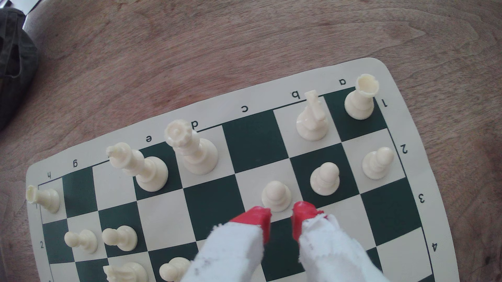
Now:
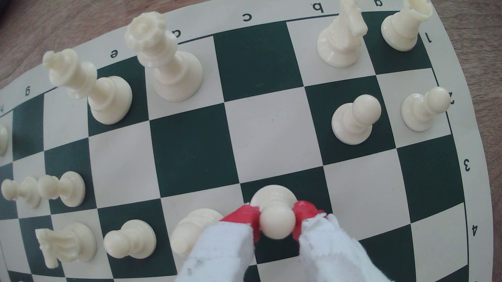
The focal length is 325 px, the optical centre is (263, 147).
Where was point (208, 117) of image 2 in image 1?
[225, 184]
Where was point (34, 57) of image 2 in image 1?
[75, 135]
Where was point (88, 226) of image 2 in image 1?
[140, 264]
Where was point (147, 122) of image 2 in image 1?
[182, 190]
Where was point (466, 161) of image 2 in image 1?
[420, 195]
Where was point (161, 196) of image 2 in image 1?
[196, 240]
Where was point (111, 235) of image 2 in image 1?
[164, 266]
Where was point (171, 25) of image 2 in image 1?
[189, 118]
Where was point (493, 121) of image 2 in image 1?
[446, 159]
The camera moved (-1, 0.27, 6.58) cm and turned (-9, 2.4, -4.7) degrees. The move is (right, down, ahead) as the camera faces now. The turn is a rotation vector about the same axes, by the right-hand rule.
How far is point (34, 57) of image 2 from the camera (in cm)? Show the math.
Same point in image 1: (75, 135)
Lens distortion: too large to triangulate
Depth ≈ 15.5 cm
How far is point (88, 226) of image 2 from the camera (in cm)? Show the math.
Same point in image 1: (140, 264)
Lens distortion: too large to triangulate
Depth ≈ 13.8 cm
